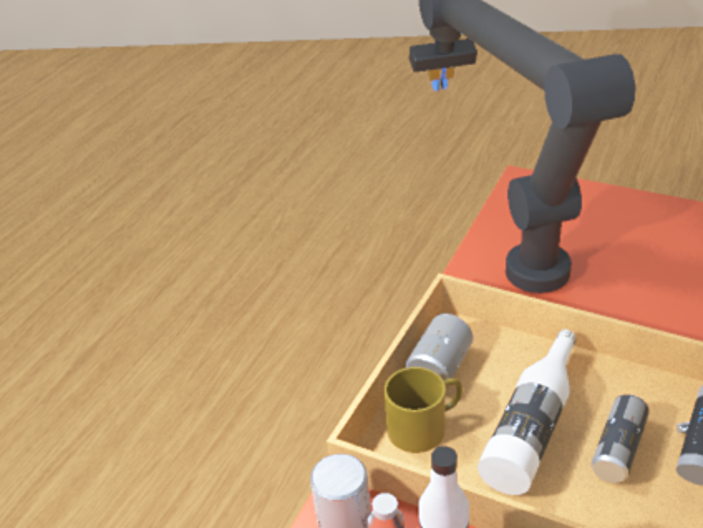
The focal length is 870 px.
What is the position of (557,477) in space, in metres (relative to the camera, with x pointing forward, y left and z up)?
(1.206, -0.294, -0.303)

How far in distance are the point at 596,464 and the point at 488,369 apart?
260 mm

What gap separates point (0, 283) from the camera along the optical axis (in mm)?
2740

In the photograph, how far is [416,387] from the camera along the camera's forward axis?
1295 mm

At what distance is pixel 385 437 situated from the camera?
4.226ft

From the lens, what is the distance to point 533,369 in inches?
50.34

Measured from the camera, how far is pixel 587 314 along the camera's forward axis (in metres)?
1.362

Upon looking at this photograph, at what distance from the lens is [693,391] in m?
1.314

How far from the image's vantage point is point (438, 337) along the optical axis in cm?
134.2

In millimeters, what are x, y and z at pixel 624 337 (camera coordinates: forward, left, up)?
(1351, -433, -118)

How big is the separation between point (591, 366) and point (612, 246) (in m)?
0.329

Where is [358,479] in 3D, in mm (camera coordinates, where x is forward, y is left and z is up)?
(1100, -10, -276)

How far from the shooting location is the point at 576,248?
5.307 feet

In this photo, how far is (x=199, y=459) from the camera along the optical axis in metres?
2.127
